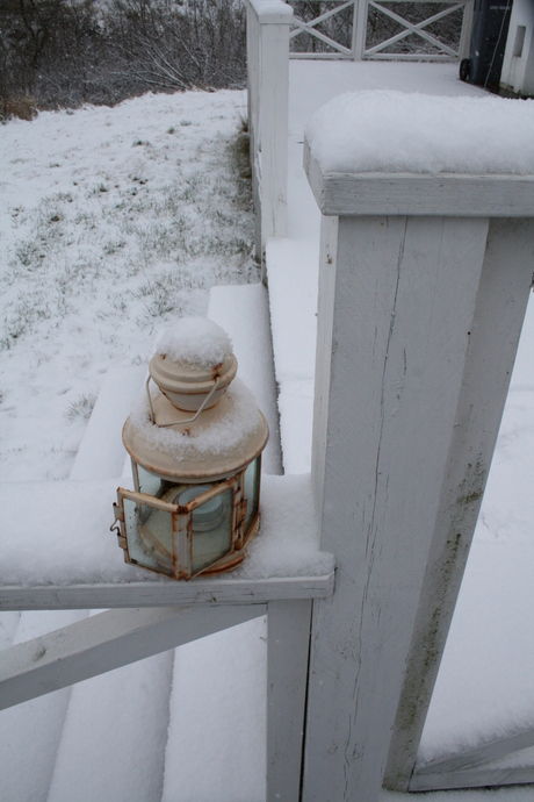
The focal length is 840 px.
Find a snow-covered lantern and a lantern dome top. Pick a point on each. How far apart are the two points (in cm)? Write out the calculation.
Snow-covered lantern: at (193, 459), depth ~ 81.5 cm
Lantern dome top: at (197, 437), depth ~ 81.7 cm
Gap in the image plane ~ 2.2 cm
Depth gap = 81.7 - 81.5 = 0.2 cm
Total distance = sqrt(gap in the image plane**2 + depth gap**2) = sqrt(2.2**2 + 0.2**2) = 2.2 cm
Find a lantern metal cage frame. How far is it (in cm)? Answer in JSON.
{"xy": [185, 522], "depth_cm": 81.1}
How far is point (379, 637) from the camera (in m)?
1.010
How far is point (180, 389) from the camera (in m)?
0.799
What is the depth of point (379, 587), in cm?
96.5
